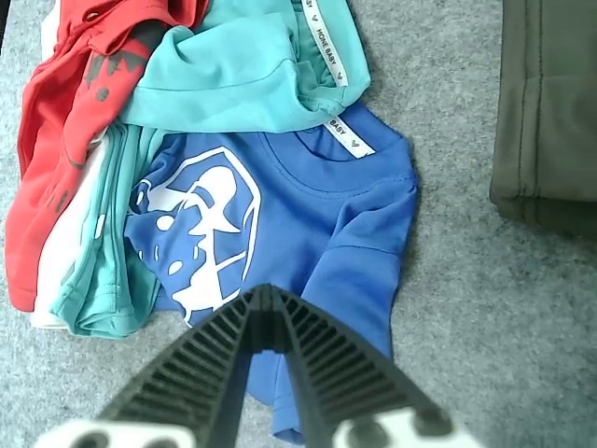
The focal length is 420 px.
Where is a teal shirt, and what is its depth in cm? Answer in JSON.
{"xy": [254, 72], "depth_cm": 25.6}
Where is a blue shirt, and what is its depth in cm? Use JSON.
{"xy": [303, 212], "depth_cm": 26.2}
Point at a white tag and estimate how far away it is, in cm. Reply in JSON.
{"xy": [342, 78], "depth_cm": 26.8}
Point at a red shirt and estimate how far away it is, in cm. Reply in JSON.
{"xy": [76, 93], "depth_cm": 30.0}
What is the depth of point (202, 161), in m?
0.304
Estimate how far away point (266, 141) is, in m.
0.288
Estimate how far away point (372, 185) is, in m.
0.250
